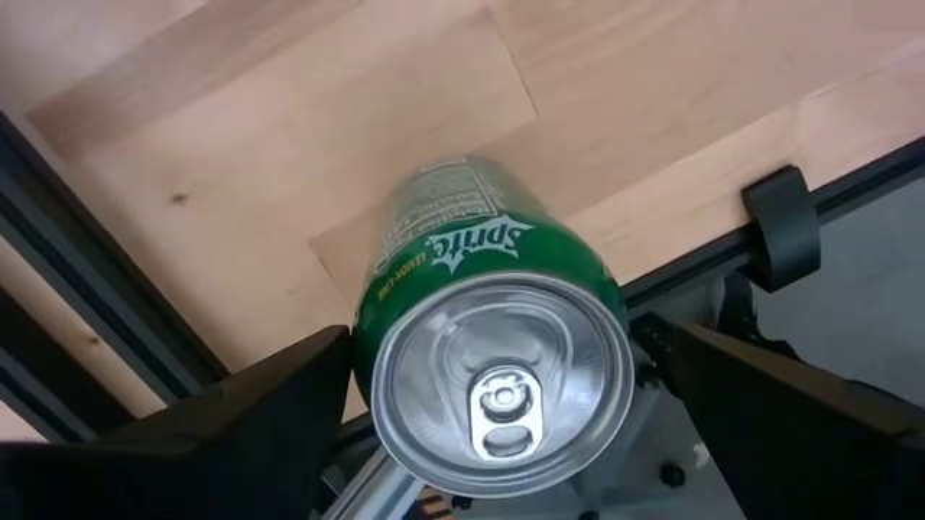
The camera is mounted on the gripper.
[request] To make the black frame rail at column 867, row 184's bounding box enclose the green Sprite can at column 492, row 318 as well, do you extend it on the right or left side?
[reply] left
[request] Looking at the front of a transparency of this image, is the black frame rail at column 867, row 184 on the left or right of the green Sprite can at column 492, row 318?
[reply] right
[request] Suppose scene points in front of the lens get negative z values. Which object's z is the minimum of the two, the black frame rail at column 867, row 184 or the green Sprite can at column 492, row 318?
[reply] the black frame rail
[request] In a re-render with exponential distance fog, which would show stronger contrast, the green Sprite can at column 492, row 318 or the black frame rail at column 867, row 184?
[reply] the green Sprite can
